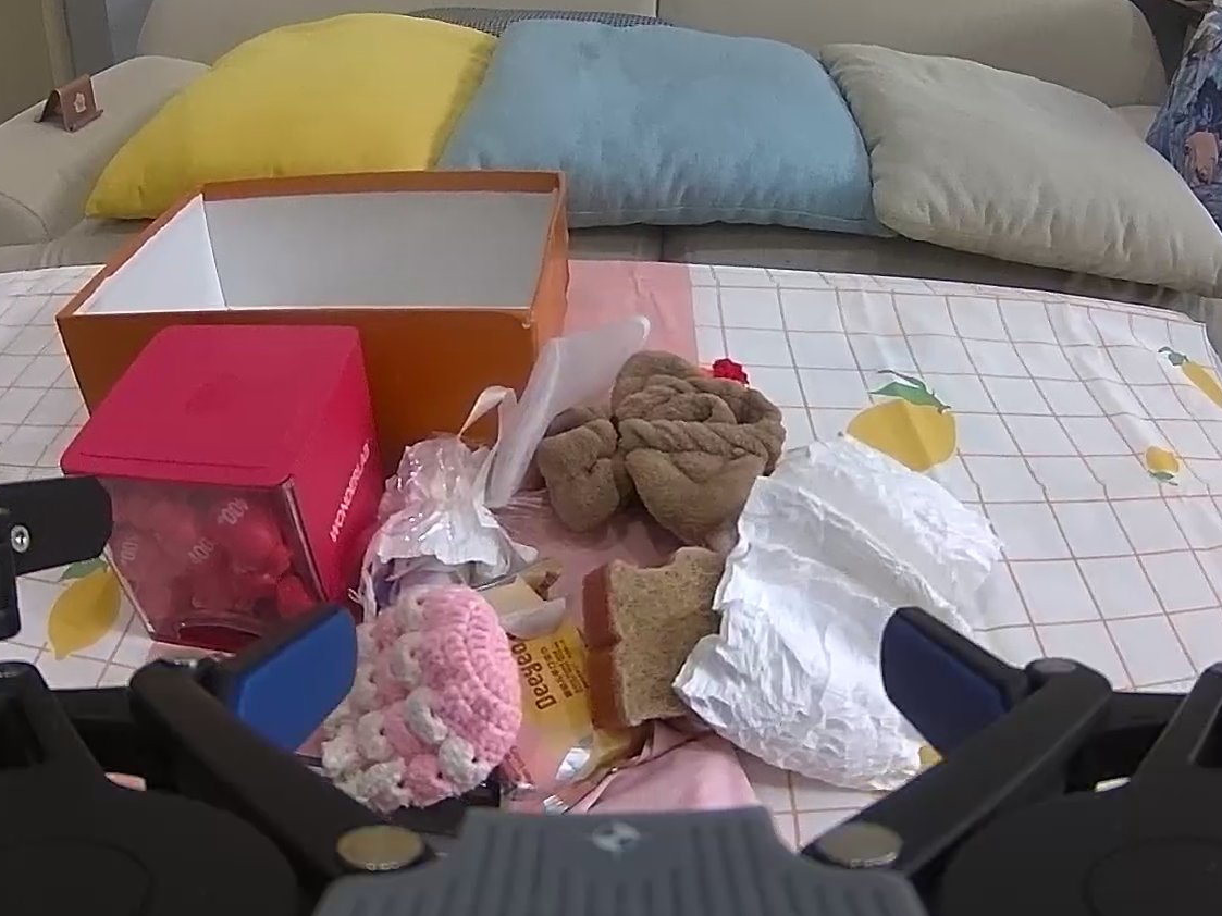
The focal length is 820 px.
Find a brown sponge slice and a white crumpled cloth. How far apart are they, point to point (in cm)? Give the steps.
Brown sponge slice: pixel (640, 636), depth ≈ 30.6 cm
White crumpled cloth: pixel (835, 593), depth ≈ 32.9 cm
Gap across the image ≈ 8.3 cm
Depth gap = 32.9 - 30.6 = 2.3 cm
Total distance = sqrt(gap across the image^2 + depth gap^2) = sqrt(8.3^2 + 2.3^2) = 8.6 cm
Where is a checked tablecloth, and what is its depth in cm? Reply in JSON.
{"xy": [1070, 382], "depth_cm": 57.8}
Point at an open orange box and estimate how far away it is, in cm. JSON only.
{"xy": [463, 360], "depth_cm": 40.7}
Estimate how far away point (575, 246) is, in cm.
75.4
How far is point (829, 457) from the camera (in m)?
0.409
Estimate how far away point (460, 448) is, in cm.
41.5
